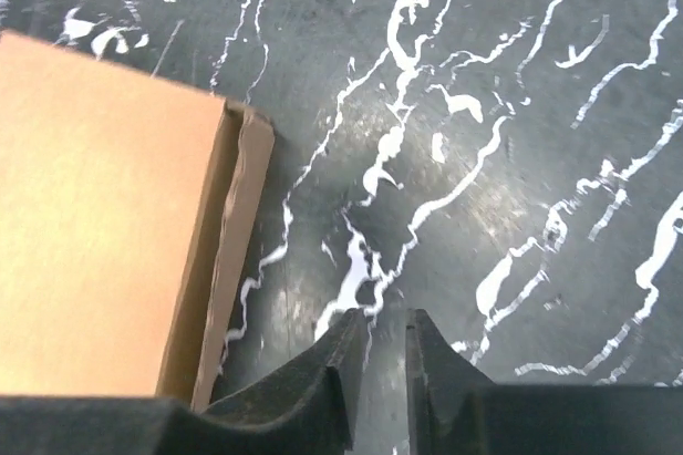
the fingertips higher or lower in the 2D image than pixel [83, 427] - higher
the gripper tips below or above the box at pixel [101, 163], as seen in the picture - below
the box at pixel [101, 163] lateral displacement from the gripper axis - 0.077 m left
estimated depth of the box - 0.132 m
